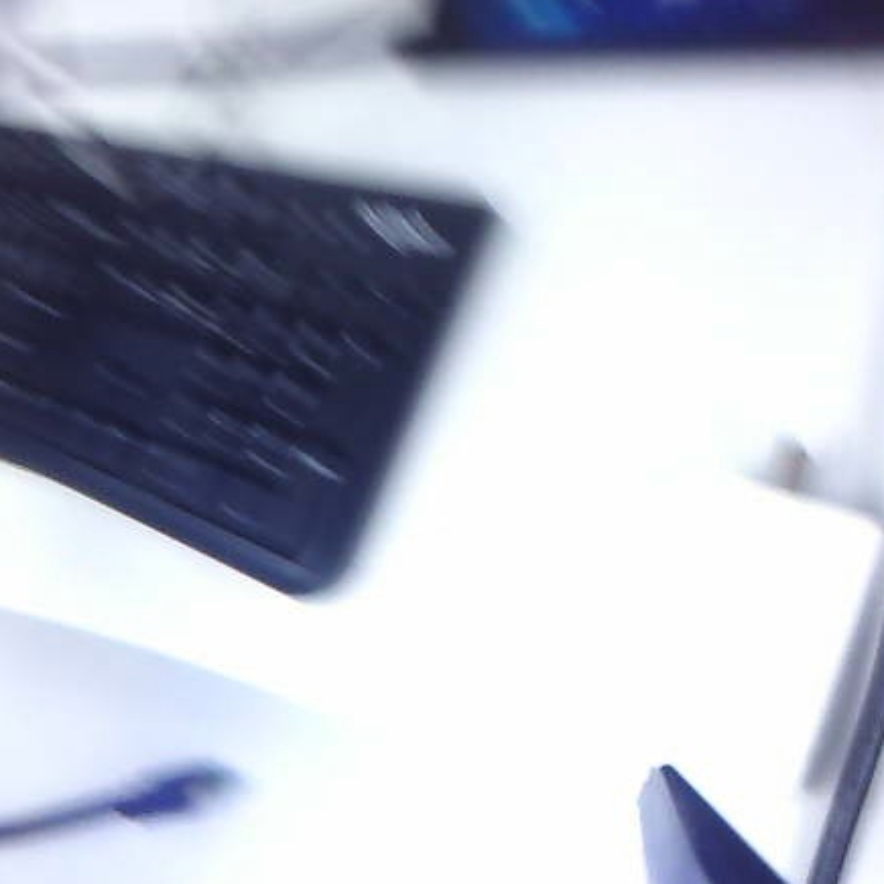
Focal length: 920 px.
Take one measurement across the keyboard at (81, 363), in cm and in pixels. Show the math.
Actual size ≈ 14.1 cm
Edge pixels: (60, 480), (120, 146)
Size in pixels = sqrt((120 - 60)^2 + (480 - 146)^2) = 339 px
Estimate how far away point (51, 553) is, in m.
0.365
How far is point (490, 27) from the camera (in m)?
0.330
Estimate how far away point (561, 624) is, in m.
0.265
